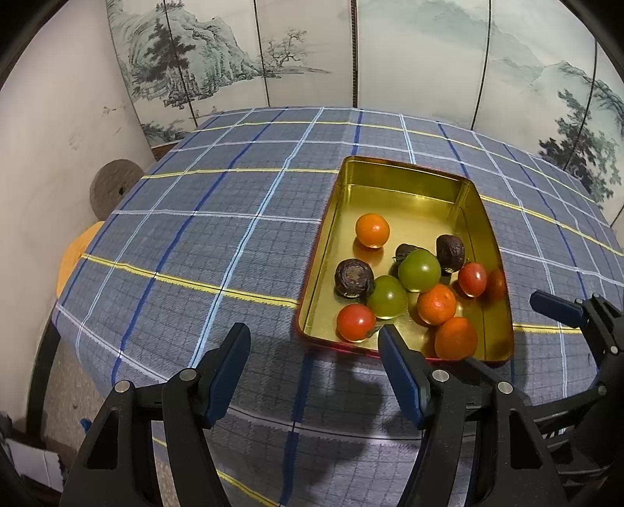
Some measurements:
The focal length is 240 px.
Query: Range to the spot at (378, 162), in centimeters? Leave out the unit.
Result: 27.7
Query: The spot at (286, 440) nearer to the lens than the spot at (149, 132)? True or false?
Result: true
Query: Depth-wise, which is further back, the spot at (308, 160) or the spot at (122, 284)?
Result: spot at (308, 160)
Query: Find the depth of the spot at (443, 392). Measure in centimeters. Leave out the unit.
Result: 6.3
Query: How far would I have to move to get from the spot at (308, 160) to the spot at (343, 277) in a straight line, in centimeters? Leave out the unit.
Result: 24.6
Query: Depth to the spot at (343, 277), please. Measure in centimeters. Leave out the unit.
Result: 21.0
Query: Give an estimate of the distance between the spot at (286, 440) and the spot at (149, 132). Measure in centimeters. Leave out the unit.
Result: 187.1
